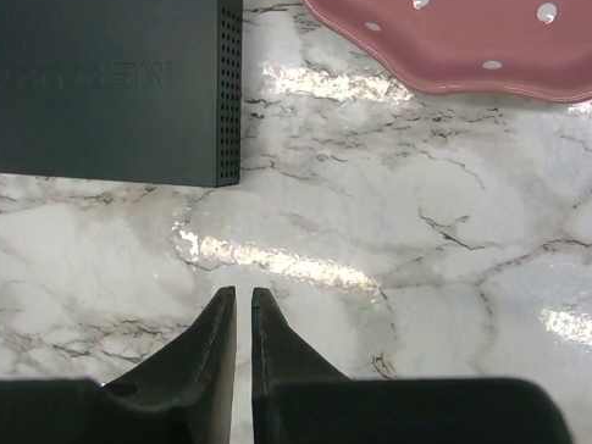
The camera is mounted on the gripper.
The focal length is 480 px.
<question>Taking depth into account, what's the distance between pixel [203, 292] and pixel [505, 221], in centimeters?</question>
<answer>The distance from pixel [203, 292] to pixel [505, 221] is 14.9 centimeters.</answer>
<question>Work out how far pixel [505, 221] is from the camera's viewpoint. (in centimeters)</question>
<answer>The z-distance from the camera to pixel [505, 221] is 20.0 centimeters.</answer>
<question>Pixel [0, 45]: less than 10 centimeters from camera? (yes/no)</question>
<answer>No</answer>
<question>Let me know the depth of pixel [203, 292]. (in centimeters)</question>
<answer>Measured from the camera, pixel [203, 292] is 25.1 centimeters away.</answer>
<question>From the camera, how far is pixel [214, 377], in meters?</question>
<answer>Pixel [214, 377] lies at roughly 0.087 meters from the camera.</answer>
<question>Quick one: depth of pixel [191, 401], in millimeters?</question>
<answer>Measured from the camera, pixel [191, 401] is 66 millimeters away.</answer>
